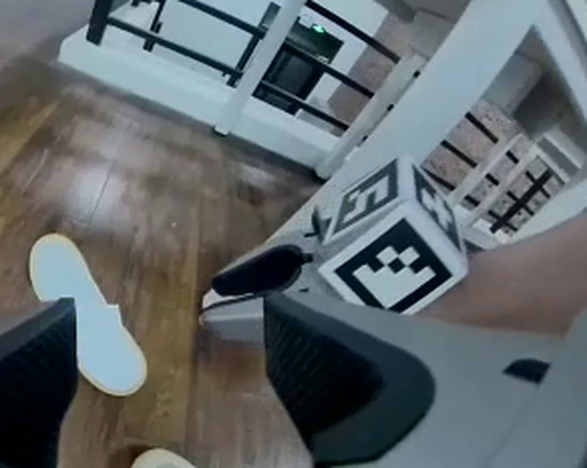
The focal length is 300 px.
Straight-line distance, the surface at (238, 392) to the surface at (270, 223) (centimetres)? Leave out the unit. 53.4
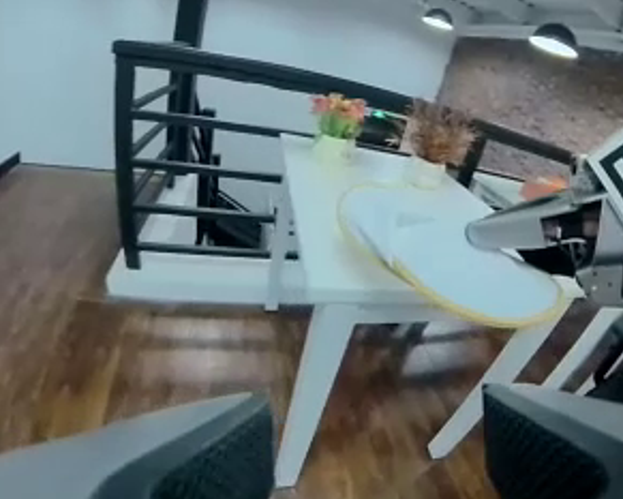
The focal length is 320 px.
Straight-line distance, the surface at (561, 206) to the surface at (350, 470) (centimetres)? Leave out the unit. 104.1
